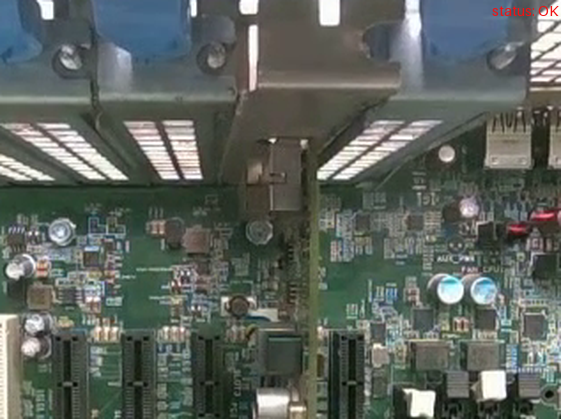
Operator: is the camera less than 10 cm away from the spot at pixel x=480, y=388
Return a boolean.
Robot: false
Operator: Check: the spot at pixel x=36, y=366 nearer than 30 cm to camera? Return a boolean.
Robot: true
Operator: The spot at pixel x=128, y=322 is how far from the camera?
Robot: around 20.2 cm
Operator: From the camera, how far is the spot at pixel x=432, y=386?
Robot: around 20.5 cm
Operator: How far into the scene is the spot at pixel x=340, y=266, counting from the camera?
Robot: around 20.9 cm
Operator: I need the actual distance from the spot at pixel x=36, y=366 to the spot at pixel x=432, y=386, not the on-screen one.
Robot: around 11.7 cm
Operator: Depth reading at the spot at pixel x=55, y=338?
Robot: around 19.7 cm
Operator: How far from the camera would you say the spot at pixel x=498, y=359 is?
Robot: around 20.9 cm
